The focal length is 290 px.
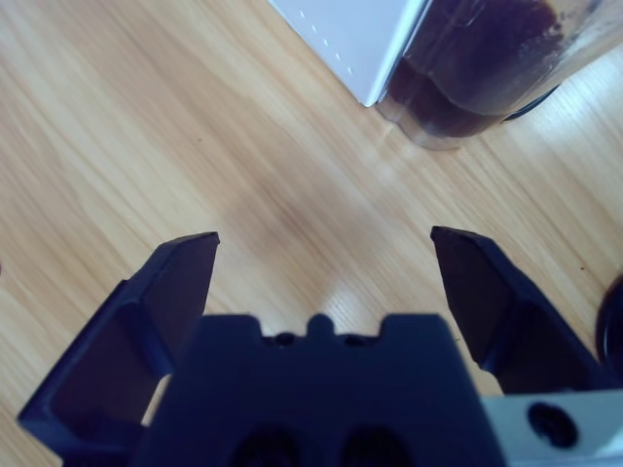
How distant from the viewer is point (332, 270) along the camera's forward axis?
20.9 centimetres

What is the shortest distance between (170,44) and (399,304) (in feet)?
0.819

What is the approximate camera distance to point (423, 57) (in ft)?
0.475

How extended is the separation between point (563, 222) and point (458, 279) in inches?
7.13

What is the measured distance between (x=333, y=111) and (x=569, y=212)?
19.6cm

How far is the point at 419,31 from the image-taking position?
0.136 metres

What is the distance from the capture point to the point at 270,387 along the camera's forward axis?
0.147ft

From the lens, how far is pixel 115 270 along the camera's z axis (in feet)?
0.658

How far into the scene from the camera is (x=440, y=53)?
136 millimetres

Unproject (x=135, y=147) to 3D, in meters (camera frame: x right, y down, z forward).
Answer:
(-0.129, -0.071, 0.202)

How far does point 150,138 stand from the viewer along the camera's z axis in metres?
0.203

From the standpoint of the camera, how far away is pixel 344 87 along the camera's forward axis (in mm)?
211

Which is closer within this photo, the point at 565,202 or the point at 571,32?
the point at 571,32

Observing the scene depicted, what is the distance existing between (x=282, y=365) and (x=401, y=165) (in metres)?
0.195

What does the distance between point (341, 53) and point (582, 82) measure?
19.8 cm

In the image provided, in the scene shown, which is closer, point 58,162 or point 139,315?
point 139,315

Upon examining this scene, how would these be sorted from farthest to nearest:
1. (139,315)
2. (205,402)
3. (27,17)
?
1. (27,17)
2. (139,315)
3. (205,402)

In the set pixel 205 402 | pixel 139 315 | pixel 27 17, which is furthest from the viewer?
pixel 27 17

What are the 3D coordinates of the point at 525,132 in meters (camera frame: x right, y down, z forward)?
(0.156, -0.087, 0.218)

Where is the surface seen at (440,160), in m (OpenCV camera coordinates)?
(0.090, -0.065, 0.214)

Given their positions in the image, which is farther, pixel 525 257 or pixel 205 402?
pixel 525 257

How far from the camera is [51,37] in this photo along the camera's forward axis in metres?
0.200

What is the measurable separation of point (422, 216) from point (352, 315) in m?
0.089
